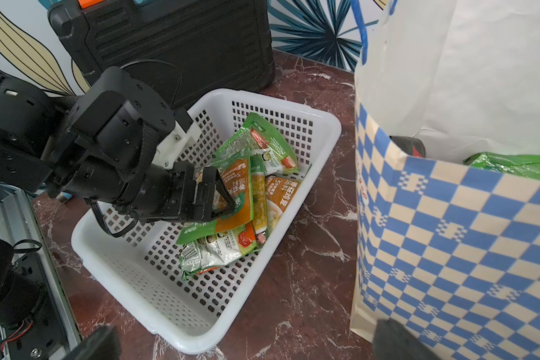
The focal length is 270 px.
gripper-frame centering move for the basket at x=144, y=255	left by 17.2 centimetres, then down by 21.7 centimetres
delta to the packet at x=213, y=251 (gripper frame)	left by 5.0 centimetres, then down by 17.9 centimetres, then forward by 25.2 centimetres
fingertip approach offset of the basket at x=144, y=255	28.7 centimetres
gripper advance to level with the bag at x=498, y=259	4.5 centimetres
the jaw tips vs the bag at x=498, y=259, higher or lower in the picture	lower
